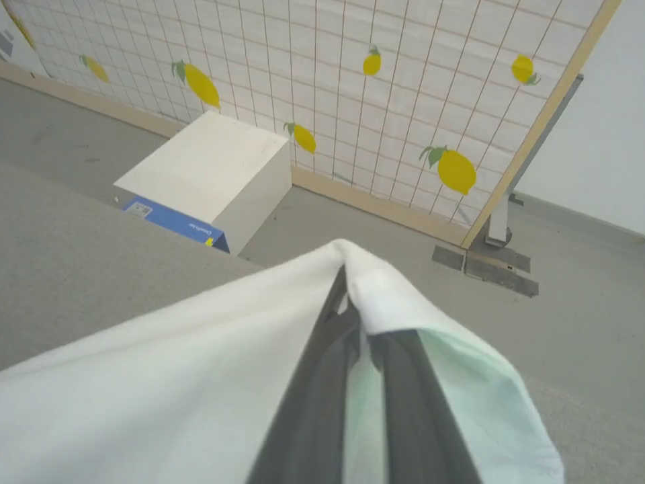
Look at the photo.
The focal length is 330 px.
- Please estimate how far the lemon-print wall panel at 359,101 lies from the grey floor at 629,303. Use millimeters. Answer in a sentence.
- The grey floor at 629,303 lies at a distance from the lemon-print wall panel at 359,101 of about 754 millimeters.
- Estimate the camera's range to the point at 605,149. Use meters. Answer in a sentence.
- Relative to the camera, the point at 605,149 sits at a depth of 0.652 meters.
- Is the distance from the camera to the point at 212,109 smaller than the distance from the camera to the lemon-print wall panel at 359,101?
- nope
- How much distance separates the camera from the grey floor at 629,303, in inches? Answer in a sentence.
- The grey floor at 629,303 appears at a camera distance of 26.9 inches.
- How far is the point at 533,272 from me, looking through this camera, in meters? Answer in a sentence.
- From the lens, the point at 533,272 is about 0.729 meters away.
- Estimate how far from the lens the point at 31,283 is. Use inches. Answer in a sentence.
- The point at 31,283 sits 11.0 inches from the camera.
